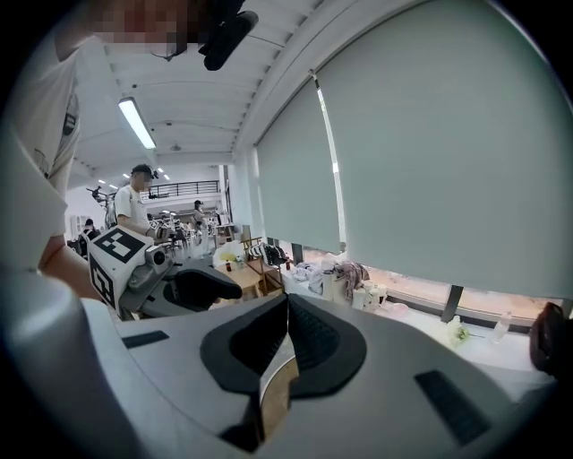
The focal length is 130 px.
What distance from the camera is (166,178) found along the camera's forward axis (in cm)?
454.2

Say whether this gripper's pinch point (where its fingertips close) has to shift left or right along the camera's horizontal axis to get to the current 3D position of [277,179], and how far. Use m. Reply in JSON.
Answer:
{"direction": "left", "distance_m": 0.165}

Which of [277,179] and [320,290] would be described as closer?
[320,290]

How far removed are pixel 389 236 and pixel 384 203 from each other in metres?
0.218

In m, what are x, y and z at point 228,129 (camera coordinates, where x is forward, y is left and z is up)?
(2.166, 1.170, 1.895)

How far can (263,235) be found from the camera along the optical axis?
2608 millimetres

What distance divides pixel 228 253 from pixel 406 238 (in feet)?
10.297

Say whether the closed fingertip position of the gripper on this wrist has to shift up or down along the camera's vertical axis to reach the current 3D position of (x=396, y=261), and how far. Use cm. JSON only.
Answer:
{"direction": "down", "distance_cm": 17.1}

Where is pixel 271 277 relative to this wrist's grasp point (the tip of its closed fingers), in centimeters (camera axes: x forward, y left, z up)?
(198.1, 27.0, -75.8)

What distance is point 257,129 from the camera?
1.955 m

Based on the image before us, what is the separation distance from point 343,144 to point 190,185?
21.264 ft

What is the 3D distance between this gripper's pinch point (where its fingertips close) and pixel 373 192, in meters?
0.956

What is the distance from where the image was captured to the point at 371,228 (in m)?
0.870

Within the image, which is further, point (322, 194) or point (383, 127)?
point (322, 194)

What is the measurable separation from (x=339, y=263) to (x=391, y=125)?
1.056 m

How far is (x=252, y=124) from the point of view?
1.828 metres

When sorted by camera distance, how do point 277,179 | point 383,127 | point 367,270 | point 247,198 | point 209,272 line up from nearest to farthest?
point 209,272
point 383,127
point 367,270
point 277,179
point 247,198

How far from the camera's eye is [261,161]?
227.3 cm

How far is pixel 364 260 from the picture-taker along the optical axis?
0.944 meters

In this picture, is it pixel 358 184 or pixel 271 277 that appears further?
pixel 271 277

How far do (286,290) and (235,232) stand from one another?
2.723 meters

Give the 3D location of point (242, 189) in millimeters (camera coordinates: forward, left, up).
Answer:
(2823, 1028, 822)

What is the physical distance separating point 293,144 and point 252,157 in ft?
4.275

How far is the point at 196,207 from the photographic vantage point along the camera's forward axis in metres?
3.402

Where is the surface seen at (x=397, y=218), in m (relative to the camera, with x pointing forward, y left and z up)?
(0.698, -0.669, 0.054)

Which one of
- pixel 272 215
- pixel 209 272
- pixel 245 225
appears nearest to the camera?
pixel 209 272

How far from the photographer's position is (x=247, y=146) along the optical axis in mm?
2366
